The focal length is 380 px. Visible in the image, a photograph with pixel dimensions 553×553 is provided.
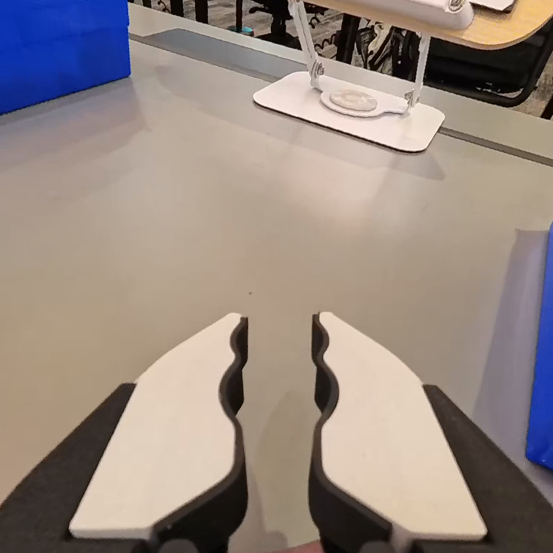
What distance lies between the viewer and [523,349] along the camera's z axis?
248mm

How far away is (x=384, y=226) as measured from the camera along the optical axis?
0.344 meters

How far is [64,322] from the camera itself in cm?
22.5

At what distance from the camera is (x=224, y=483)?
0.209 ft

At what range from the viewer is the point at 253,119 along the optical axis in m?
0.489

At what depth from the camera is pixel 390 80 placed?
66.7 cm

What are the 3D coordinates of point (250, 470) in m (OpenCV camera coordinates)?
(-0.012, 0.093, 0.167)

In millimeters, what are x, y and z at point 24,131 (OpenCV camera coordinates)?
(-239, -130, 398)

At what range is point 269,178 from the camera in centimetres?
38.7

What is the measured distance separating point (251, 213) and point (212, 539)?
291 millimetres

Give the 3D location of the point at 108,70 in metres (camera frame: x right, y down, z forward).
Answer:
(-0.199, -0.235, 0.512)

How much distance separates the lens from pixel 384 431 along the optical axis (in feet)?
0.248

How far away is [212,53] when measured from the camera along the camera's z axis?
2.172ft

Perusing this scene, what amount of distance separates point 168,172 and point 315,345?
11.74 inches
